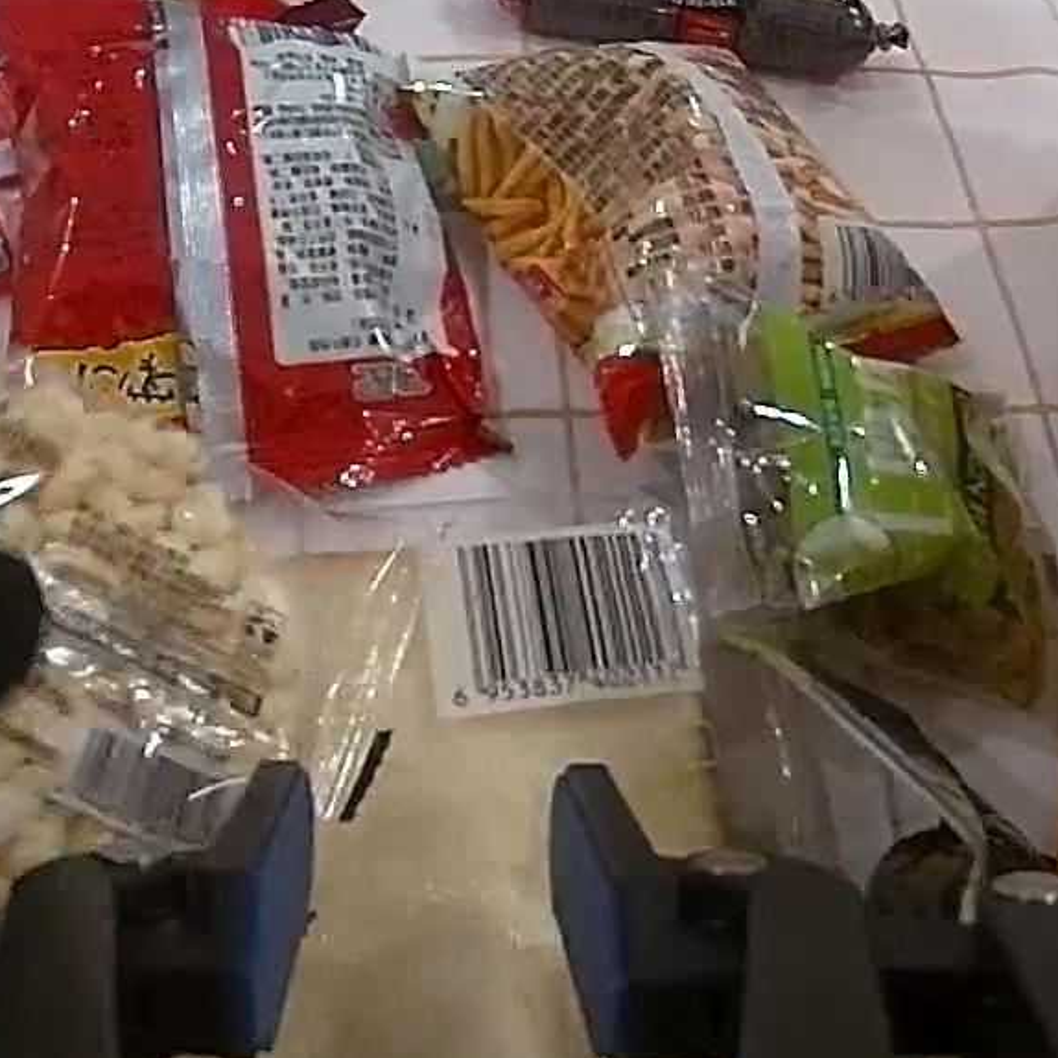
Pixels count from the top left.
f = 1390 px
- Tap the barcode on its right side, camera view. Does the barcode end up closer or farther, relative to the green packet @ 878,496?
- Farther
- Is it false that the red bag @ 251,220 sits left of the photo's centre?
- No
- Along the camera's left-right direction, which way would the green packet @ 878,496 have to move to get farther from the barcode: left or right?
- Right
